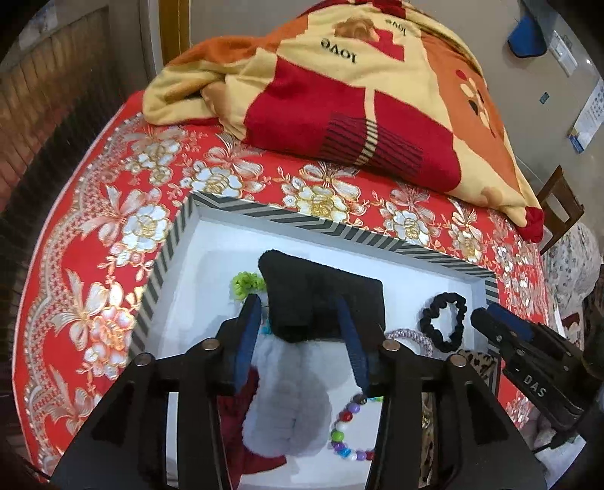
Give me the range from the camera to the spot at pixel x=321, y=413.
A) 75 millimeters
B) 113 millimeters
B
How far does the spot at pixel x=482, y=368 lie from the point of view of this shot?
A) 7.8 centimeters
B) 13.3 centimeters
B
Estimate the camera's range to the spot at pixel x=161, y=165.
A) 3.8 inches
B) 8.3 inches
B
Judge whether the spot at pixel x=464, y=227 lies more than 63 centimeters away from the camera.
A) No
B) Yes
A
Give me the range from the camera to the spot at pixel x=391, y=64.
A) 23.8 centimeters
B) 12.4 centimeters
A
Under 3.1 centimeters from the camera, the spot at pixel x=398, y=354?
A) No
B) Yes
A
